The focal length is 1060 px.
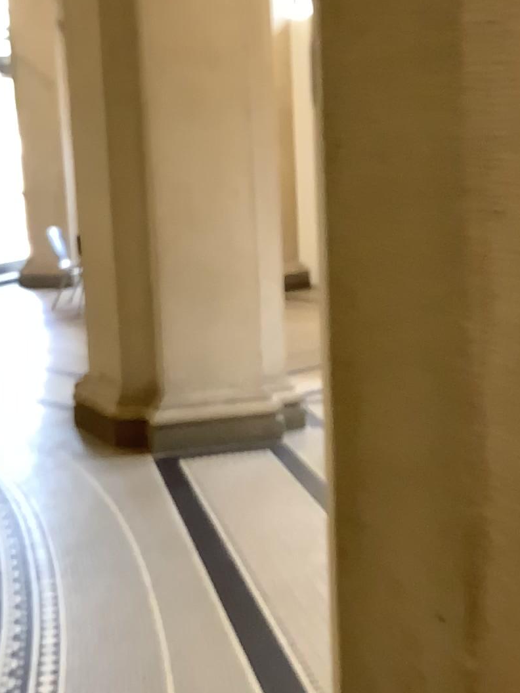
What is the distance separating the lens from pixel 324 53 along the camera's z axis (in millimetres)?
1214

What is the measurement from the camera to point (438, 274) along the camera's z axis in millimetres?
1144

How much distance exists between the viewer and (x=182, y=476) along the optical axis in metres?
4.97

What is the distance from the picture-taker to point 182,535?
4.23 m

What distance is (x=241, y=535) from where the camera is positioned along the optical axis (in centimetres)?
421

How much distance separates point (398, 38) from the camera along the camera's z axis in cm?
111

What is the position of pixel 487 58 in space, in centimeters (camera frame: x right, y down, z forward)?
(20, -25, 90)

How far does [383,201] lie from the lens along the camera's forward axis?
1.15 m

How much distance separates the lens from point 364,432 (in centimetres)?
122

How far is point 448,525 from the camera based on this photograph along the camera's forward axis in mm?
1190
